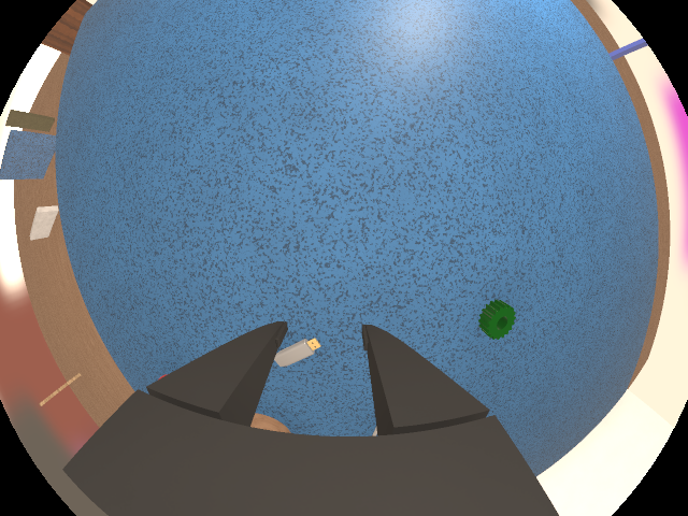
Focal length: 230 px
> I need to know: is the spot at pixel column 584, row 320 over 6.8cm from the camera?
Yes.
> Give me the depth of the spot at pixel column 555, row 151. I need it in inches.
5.2in.
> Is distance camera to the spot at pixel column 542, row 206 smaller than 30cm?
Yes.
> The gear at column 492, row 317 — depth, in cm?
14.4cm.
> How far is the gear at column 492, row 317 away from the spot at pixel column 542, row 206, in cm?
10.5cm.
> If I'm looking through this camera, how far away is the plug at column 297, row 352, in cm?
15.6cm.
